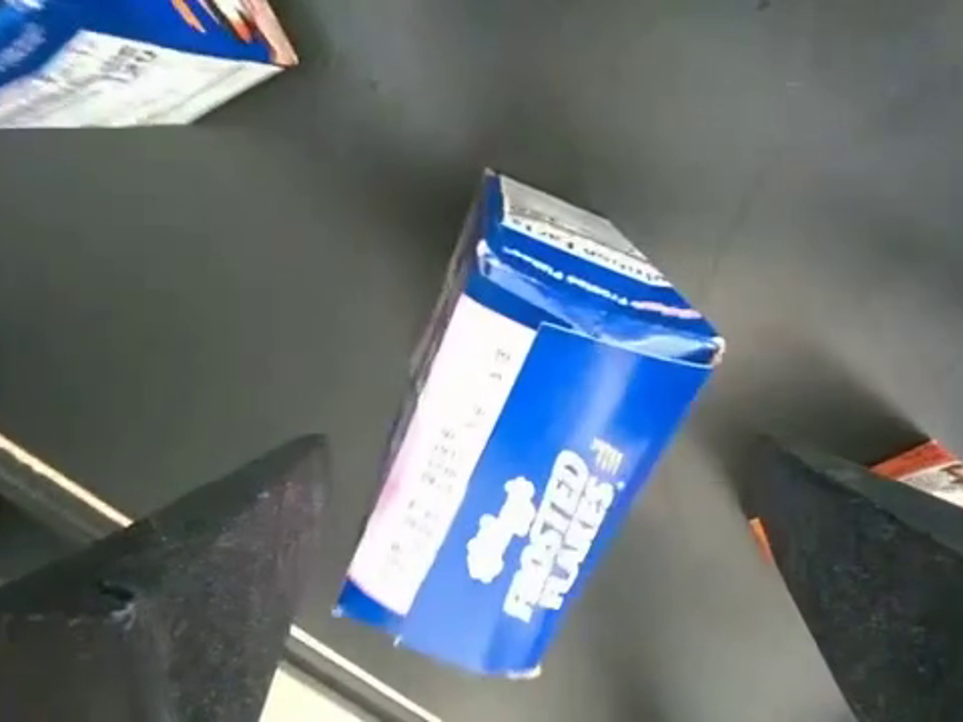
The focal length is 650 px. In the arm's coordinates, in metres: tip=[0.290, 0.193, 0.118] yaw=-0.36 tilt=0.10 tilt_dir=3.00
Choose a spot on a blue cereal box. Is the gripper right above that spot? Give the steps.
Blue cereal box: at (538, 462)
Spot straight below the gripper: (555, 467)
Gap right in the image ≈ -0.003 m
Gap up in the image ≈ 0.005 m
Image right, in the arm's axes = (cos(yaw), sin(yaw)) = (cos(-0.36), sin(-0.36)) = (0.936, -0.352)
Image up, in the arm's axes = (-sin(yaw), cos(yaw)) = (0.352, 0.936)
Move = gap right · image right + gap up · image up = -0.003 · (0.936, -0.352) + 0.005 · (0.352, 0.936) = (-0.001, 0.006) m
Goal = tip + move = (0.290, 0.193) + (-0.001, 0.006) = (0.289, 0.199) m
Distance to move = √((-0.001)² + 0.006²) = 0.006 m
Lined up (within 0.02 m)? 0.006 < 0.02, so yes
